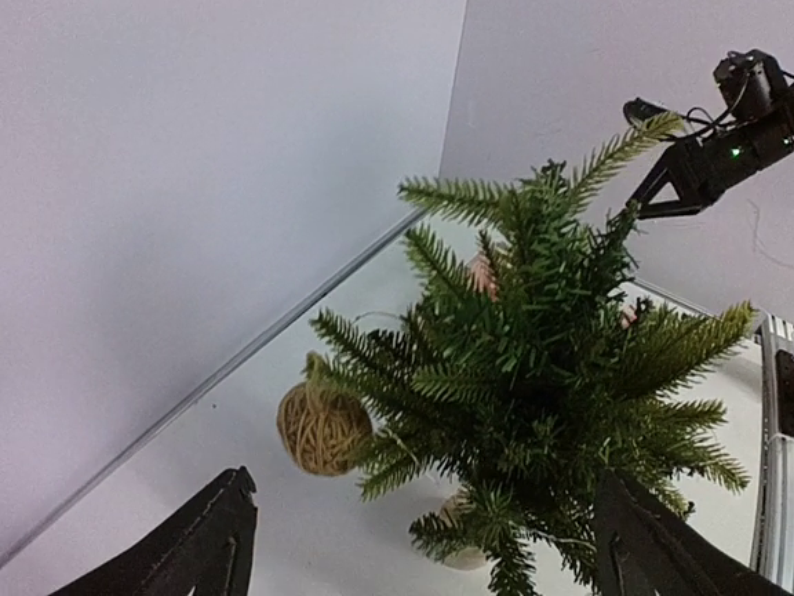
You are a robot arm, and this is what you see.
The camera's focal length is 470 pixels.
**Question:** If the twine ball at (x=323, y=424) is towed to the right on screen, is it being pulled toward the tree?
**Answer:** yes

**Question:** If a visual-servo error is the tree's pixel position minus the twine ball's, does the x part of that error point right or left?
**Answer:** right

